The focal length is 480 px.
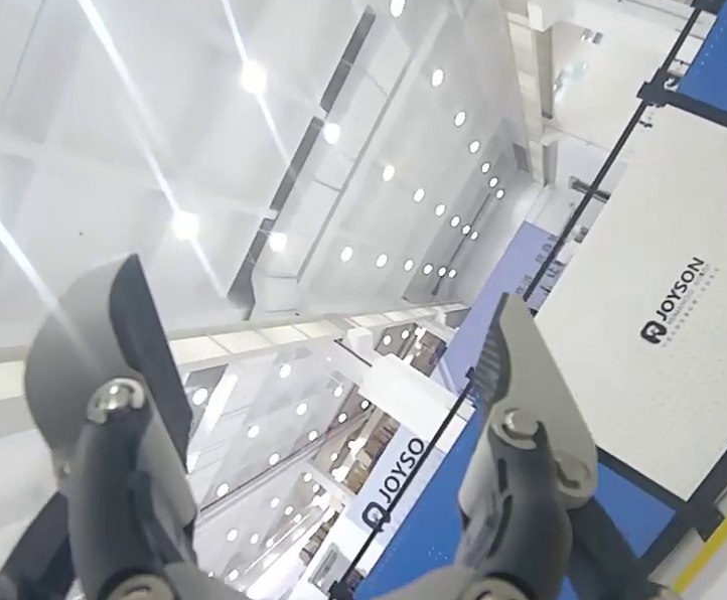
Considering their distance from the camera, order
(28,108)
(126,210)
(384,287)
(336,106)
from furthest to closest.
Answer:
(384,287), (336,106), (126,210), (28,108)

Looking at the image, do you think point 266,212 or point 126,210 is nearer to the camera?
point 126,210

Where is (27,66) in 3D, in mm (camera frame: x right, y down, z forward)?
(-4379, -3061, 5726)

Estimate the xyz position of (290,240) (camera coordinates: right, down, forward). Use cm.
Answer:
(-181.8, -151.9, 1204.8)

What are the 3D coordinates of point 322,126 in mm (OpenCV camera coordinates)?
(-905, -3930, 10764)

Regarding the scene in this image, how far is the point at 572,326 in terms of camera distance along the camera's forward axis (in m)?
2.219

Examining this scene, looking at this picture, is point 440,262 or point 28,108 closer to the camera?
point 28,108

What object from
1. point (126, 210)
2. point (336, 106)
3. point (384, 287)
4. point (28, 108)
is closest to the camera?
point (28, 108)

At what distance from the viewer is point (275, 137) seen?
387.10 inches

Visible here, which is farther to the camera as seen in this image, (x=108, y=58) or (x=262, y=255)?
(x=262, y=255)

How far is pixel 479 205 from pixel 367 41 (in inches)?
268.88

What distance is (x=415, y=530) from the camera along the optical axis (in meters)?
2.438

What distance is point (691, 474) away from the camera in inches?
82.14

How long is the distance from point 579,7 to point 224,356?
1131.5cm

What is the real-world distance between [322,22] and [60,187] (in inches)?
226.37

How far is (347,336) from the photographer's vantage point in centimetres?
1337.9

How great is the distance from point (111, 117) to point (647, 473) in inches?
311.62

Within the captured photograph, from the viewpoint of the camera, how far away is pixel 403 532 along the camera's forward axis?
2459 mm

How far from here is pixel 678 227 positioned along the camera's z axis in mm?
2074

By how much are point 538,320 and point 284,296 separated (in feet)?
35.614

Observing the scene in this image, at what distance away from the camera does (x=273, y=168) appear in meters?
10.378

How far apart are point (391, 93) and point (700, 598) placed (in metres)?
11.716

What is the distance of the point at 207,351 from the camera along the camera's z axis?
10043 millimetres
